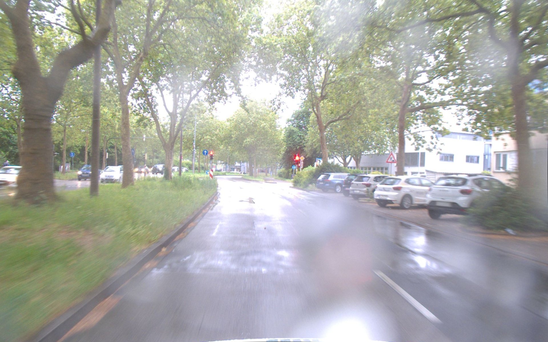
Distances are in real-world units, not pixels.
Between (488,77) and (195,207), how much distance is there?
51.3 feet

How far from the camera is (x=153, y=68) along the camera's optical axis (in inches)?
1083

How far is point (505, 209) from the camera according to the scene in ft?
40.3

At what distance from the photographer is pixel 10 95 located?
3968 cm

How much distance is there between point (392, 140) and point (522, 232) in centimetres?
6427

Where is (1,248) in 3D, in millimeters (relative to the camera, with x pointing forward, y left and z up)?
(5261, 3157, -873)

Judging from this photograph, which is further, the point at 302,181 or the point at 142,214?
the point at 302,181

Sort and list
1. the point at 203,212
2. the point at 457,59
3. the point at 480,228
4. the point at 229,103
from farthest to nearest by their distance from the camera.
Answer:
1. the point at 229,103
2. the point at 457,59
3. the point at 203,212
4. the point at 480,228

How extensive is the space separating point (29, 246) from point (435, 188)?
13.3 metres

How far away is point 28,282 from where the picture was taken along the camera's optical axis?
449 cm

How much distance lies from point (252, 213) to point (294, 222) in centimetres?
269

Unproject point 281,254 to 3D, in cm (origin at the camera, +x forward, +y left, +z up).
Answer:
(782, -5, -140)

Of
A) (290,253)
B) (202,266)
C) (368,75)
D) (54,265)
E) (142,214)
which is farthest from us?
(368,75)

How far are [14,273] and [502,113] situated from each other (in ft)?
61.9

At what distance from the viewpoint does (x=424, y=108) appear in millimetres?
25285

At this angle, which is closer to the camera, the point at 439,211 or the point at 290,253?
the point at 290,253

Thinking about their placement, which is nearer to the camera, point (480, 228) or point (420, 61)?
point (480, 228)

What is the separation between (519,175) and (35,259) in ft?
41.7

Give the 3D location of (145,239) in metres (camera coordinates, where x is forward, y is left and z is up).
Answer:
(8.08, 2.33, -1.19)

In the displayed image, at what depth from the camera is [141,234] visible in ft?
25.9

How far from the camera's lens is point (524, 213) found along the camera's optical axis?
12.0m

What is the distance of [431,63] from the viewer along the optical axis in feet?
70.6

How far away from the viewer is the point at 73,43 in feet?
37.7
